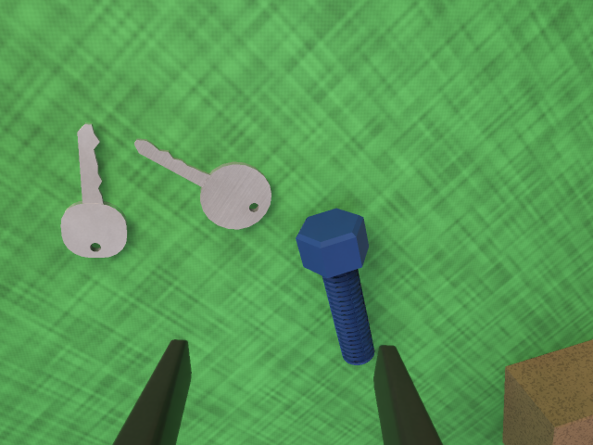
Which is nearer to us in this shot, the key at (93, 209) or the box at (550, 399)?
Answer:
the key
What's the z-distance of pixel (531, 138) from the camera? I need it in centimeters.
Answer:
roughly 20.6 cm
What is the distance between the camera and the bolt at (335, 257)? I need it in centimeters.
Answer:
roughly 18.3 cm
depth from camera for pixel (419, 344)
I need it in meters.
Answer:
roughly 0.249 m
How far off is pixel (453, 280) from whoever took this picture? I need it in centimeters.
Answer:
roughly 23.4 cm
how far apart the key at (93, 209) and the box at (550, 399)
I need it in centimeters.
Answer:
roughly 24.0 cm
